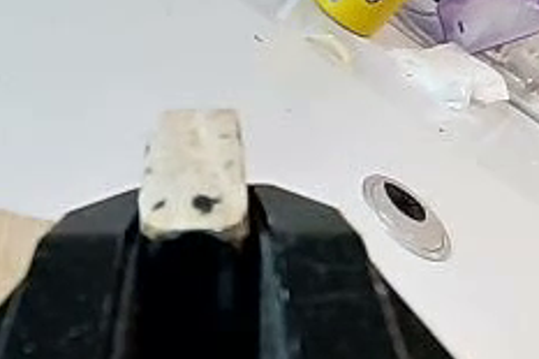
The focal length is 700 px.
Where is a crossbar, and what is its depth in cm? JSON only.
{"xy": [197, 172], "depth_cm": 8.5}
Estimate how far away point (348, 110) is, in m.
0.443
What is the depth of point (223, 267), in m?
0.076
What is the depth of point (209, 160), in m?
0.087
